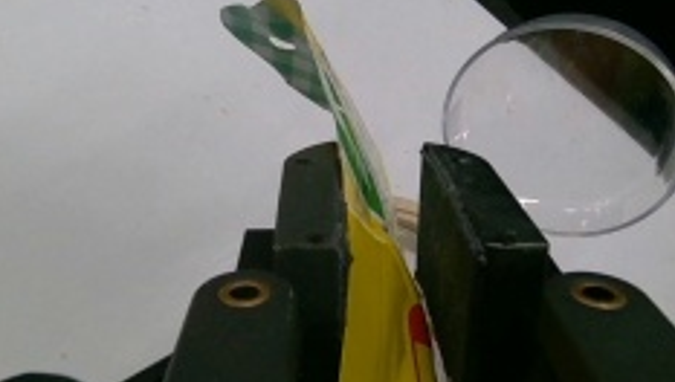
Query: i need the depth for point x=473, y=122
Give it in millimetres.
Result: 222 millimetres
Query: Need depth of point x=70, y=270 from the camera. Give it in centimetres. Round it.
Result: 27 centimetres
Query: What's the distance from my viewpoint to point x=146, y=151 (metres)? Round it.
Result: 0.31 metres
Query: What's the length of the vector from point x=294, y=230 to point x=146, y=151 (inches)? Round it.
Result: 10 inches
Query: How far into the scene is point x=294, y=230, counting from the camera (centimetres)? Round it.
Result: 8 centimetres
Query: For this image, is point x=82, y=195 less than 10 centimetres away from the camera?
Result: No
